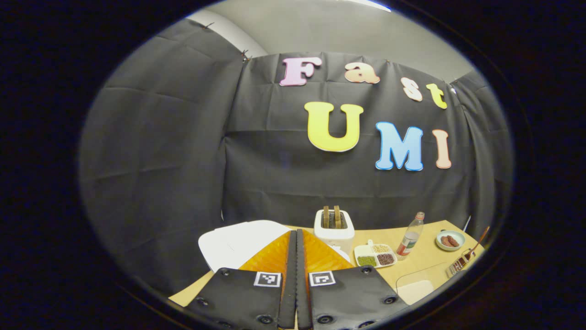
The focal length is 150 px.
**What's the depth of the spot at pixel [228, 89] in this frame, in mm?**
I'd say 762 mm.

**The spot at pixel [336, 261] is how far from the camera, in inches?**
Its depth is about 3.3 in.

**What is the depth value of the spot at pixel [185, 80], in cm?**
The camera is 44.4 cm from the spot at pixel [185, 80].

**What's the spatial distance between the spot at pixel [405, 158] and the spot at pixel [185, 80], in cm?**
It comes to 124.9 cm.

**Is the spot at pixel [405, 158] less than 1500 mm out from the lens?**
yes

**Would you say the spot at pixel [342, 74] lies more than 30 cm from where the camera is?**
yes

